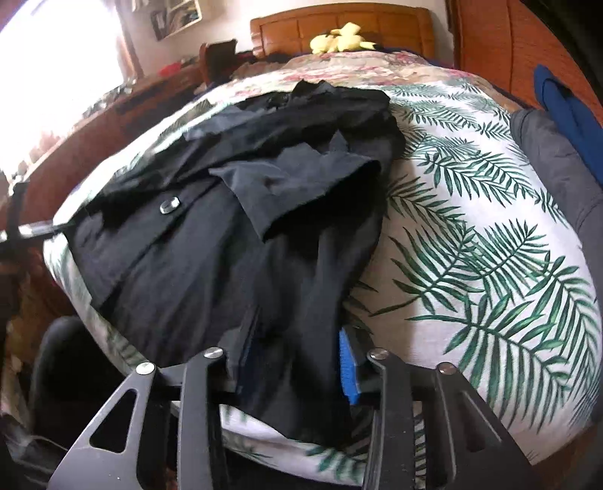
The estimated depth of the spot at (362, 243) from the camera is 15 centimetres.
A string stretched from the spot at (475, 297) to the spot at (394, 181) would measure 14 centimetres.
Ranking the spot at (238, 114) and the spot at (332, 307) by depth, the farther comes out as the spot at (238, 114).
The spot at (394, 181) has a depth from the camera of 21 centimetres.
The 3D distance between the spot at (362, 243) and the spot at (238, 114) comes to 44 centimetres.
Subtracting the depth of the spot at (424, 349) from that of the spot at (191, 73) gives 128 centimetres.
The range from the camera to the spot at (475, 297) is 11 centimetres.
The spot at (424, 349) lies at a distance from the spot at (191, 73) of about 219 centimetres.
